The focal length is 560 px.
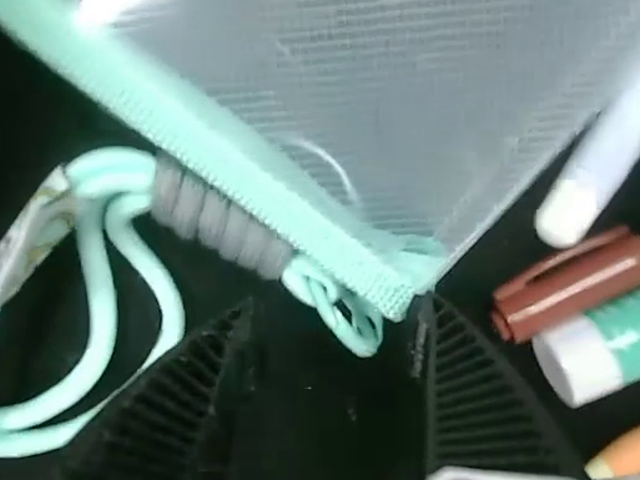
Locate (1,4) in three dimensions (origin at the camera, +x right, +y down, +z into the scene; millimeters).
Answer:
(-67, -50, 118)

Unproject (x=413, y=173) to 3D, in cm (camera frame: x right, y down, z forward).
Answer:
(2.3, -1.6, 13.7)

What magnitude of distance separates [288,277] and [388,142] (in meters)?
0.041

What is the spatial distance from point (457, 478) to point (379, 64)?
0.089m

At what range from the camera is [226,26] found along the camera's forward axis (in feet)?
0.417

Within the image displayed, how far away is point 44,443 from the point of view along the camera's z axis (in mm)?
148

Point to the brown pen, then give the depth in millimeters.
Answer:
[579,276], 138 millimeters

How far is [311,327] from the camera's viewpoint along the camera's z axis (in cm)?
14.9

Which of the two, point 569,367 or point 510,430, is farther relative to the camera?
point 569,367

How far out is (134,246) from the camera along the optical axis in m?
0.139

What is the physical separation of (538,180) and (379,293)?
0.049m

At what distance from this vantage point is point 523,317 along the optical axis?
0.464ft

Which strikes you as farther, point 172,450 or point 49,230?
point 49,230

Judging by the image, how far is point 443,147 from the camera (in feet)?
0.443

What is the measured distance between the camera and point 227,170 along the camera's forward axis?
0.414 feet

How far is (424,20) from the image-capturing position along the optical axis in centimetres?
12.7
